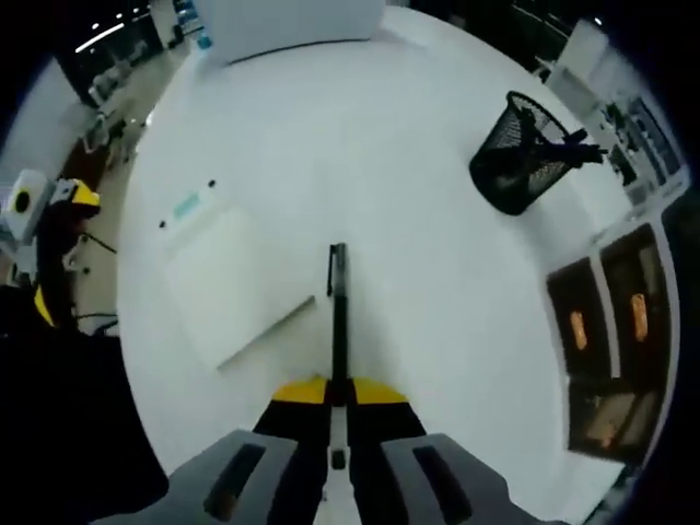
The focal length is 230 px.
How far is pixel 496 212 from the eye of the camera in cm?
18.4

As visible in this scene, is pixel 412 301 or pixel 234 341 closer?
pixel 234 341

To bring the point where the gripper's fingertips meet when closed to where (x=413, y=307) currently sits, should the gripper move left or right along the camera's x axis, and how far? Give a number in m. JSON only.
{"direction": "right", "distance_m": 0.039}

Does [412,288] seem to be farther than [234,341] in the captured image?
Yes

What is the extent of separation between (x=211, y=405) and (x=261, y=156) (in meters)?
0.22

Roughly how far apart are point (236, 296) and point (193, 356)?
0.07 m

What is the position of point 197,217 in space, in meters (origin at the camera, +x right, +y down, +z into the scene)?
(-0.119, -0.043, 0.159)

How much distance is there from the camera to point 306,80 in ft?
0.80

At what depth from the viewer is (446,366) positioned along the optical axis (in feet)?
0.47

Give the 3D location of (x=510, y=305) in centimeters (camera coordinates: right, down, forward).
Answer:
(14.1, 3.0, 15.8)

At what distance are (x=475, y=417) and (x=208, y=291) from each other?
0.22 metres

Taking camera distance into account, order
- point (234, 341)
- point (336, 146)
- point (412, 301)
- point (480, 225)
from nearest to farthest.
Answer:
point (234, 341)
point (412, 301)
point (480, 225)
point (336, 146)

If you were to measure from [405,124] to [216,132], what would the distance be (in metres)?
0.22

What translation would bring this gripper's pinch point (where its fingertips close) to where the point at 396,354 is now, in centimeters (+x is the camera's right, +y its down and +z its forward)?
(2.5, 0.2, 2.0)

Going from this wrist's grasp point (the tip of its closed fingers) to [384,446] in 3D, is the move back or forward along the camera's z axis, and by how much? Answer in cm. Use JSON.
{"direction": "back", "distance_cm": 7.2}

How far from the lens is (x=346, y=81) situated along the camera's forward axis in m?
0.24

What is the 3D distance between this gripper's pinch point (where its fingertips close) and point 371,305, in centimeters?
4.3

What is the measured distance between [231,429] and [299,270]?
0.13 metres

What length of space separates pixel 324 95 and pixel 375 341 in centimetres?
28.2

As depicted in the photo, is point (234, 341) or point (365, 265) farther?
point (365, 265)

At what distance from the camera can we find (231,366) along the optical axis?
14.2cm

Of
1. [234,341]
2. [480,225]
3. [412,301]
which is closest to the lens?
[234,341]

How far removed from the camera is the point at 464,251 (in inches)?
6.72

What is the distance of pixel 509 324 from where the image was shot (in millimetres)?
153

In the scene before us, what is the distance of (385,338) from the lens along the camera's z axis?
151mm

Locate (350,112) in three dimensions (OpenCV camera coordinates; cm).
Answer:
(0.8, -17.9, 21.8)

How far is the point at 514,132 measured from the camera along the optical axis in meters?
0.12
